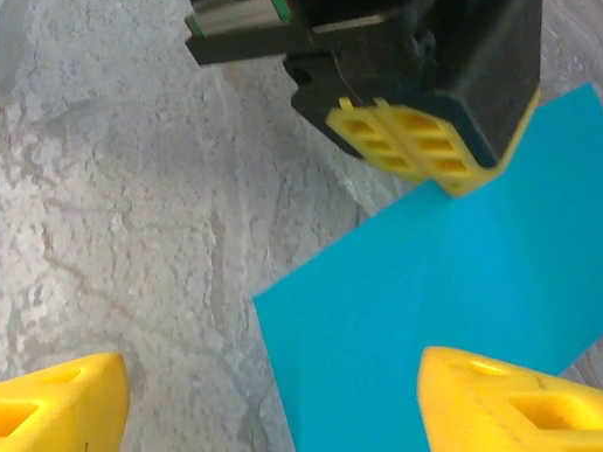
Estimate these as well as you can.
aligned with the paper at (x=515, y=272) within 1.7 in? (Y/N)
N
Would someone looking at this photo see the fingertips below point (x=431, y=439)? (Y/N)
N.
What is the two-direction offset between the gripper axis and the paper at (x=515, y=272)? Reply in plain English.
To center the paper at (x=515, y=272) on the tool axis, the gripper moves 9.3 cm right and 2.6 cm down.
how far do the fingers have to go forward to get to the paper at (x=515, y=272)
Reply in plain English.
Projected onto the approach axis, the distance from the fingertips to the paper at (x=515, y=272) comes to 7.4 cm.
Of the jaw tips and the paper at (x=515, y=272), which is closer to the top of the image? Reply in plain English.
The paper at (x=515, y=272) is nearer the top of the image than the jaw tips.
